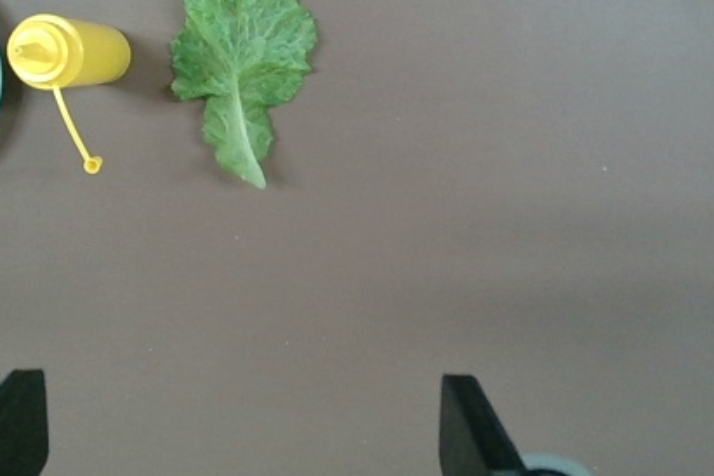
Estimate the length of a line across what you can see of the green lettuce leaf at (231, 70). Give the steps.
Physical size ≈ 10.6 cm
Opposite edges: (172, 47), (292, 94)
Apparent size = √((292 - 172)² + (94 - 47)²) = 129 px
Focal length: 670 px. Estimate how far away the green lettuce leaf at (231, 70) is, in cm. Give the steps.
Depth = focal length × physical size / apparent size = 670 × 10.6 / 129 = 55.1 cm
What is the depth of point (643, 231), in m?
0.583
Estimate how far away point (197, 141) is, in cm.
57.2
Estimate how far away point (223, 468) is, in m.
0.613
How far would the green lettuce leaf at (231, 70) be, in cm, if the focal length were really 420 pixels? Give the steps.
Depth = focal length × physical size / apparent size = 420 × 10.6 / 129 = 34.5 cm
